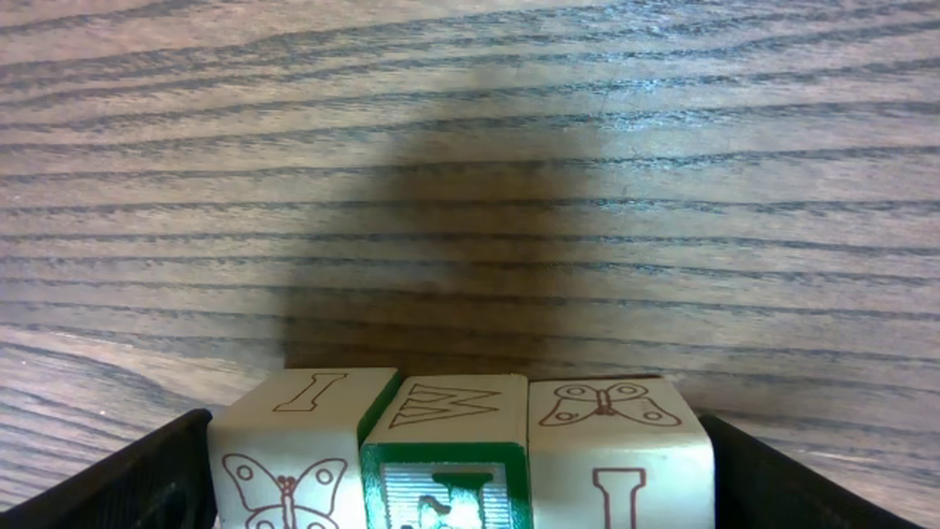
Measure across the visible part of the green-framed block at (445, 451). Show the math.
Actual size ≈ 2.6 cm
Edge pixels: (362, 451), (526, 451)
Size in pixels = 526 - 362 = 164 px
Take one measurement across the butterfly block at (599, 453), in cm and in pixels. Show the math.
Actual size ≈ 2.7 cm
Edge pixels: (530, 453), (711, 453)
Size in pixels = 711 - 530 = 181 px
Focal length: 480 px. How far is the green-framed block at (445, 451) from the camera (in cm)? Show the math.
Distance = focal length * actual size / size in pixels = 480 * 2.6 / 164 = 7.6 cm
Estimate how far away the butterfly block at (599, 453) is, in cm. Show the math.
Distance = focal length * actual size / size in pixels = 480 * 2.7 / 181 = 7.2 cm
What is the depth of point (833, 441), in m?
0.103
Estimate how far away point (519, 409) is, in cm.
8.6
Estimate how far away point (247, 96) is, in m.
0.109
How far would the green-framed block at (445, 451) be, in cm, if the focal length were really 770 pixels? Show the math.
Distance = focal length * actual size / size in pixels = 770 * 2.6 / 164 = 12.2 cm
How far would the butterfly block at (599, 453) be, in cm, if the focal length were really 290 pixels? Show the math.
Distance = focal length * actual size / size in pixels = 290 * 2.7 / 181 = 4.3 cm
